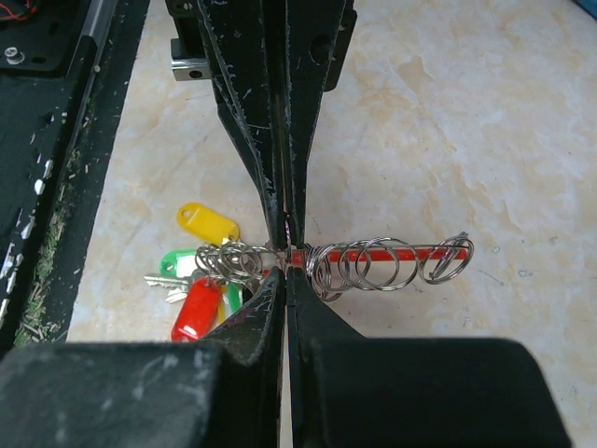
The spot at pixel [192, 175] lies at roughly 275 mm from the camera.
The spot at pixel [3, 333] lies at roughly 232 mm from the camera.
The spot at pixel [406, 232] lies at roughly 266 mm from the camera.
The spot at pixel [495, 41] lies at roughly 338 mm from the camera.
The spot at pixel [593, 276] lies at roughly 261 mm from the camera.
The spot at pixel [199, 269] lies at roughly 241 mm from the camera.
